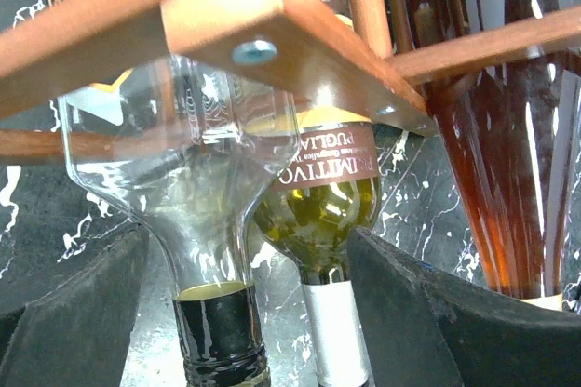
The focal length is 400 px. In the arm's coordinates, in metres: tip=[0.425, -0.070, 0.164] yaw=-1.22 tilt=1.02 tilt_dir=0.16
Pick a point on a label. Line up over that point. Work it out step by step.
Label: pixel (337, 338)
Where the gripper would land: (188, 232)
Gap right in the image ≈ 0.067 m
Gap up in the image ≈ -0.055 m
Image right, in the arm's axes = (cos(yaw), sin(yaw)) = (cos(-1.22), sin(-1.22)) = (0.344, -0.939)
Image up, in the arm's axes = (-sin(yaw), cos(yaw)) = (0.939, 0.344)
Move = gap right * image right + gap up * image up = 0.067 * (0.344, -0.939) + (-0.055) * (0.939, 0.344) = (-0.029, -0.082) m
Goal = tip + move = (0.425, -0.070) + (-0.029, -0.082) = (0.396, -0.152) m
Distance to move = sqrt((-0.029)^2 + (-0.082)^2) = 0.087 m
Lined up already (within 0.02 m)? 0.087 >= 0.02, so no
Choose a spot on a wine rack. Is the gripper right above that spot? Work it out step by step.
Wine rack: pixel (200, 6)
Where the gripper would land: (188, 232)
Gap right in the image ≈ -0.034 m, ignoring height (the point only appears right of the landing spot because of the viewpoint)
Gap up in the image ≈ 0.034 m
Image right, in the arm's axes = (cos(yaw), sin(yaw)) = (cos(-1.22), sin(-1.22)) = (0.344, -0.939)
Image up, in the arm's axes = (-sin(yaw), cos(yaw)) = (0.939, 0.344)
Move = gap right * image right + gap up * image up = -0.034 * (0.344, -0.939) + 0.034 * (0.939, 0.344) = (0.020, 0.044) m
Goal = tip + move = (0.425, -0.070) + (0.020, 0.044) = (0.445, -0.026) m
Distance to move = sqrt(0.020^2 + 0.044^2) = 0.048 m
Lined up (within 0.02 m)? 0.048 >= 0.02, so no
